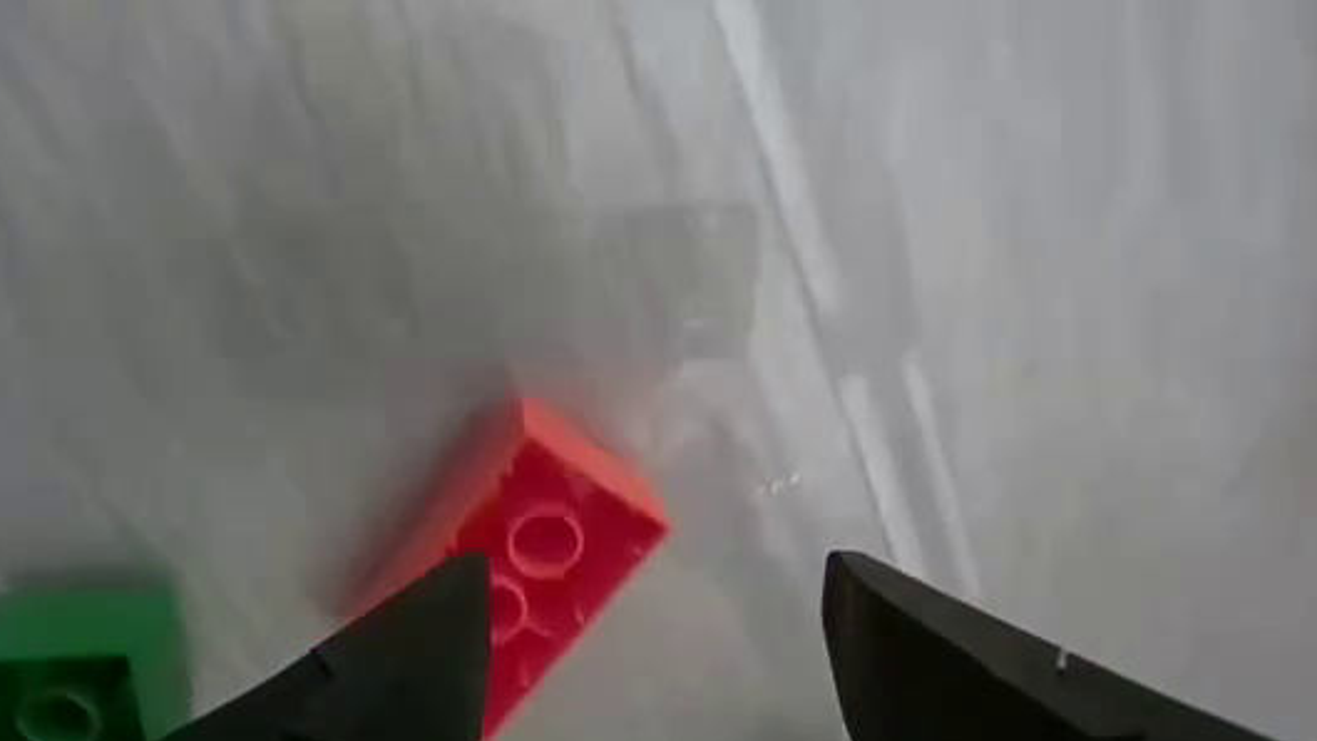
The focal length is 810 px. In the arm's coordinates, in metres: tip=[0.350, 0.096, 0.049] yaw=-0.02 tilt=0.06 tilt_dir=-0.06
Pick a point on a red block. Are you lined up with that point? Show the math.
Red block: pixel (528, 555)
Where the gripper would land: (636, 499)
Gap right in the image ≈ -0.018 m
Gap up in the image ≈ -0.008 m
Image right, in the arm's axes = (cos(yaw), sin(yaw)) = (cos(-0.02), sin(-0.02)) = (1.000, -0.020)
Image up, in the arm's axes = (-sin(yaw), cos(yaw)) = (0.020, 1.000)
Move = gap right × image right + gap up × image up = -0.018 × (1.000, -0.020) + (-0.008) × (0.020, 1.000) = (-0.018, -0.008) m
Goal = tip + move = (0.350, 0.096) + (-0.018, -0.008) = (0.332, 0.088) m
Distance to move = √((-0.018)² + (-0.008)²) = 0.01970 m
Lined up (within 0.02 m)? 0.01970 < 0.02, so yes
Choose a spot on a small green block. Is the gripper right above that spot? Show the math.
Small green block: pixel (58, 667)
Where the gripper would land: (636, 499)
Gap right in the image ≈ -0.099 m
Gap up in the image ≈ -0.028 m
Image right, in the arm's axes = (cos(yaw), sin(yaw)) = (cos(-0.02), sin(-0.02)) = (1.000, -0.020)
Image up, in the arm's axes = (-sin(yaw), cos(yaw)) = (0.020, 1.000)
Move = gap right × image right + gap up × image up = -0.099 × (1.000, -0.020) + (-0.028) × (0.020, 1.000) = (-0.100, -0.026) m
Goal = tip + move = (0.350, 0.096) + (-0.100, -0.026) = (0.250, 0.070) m
Distance to move = √((-0.100)² + (-0.026)²) = 0.103 m
Lined up (within 0.02 m)? 0.103 ≥ 0.02, so no
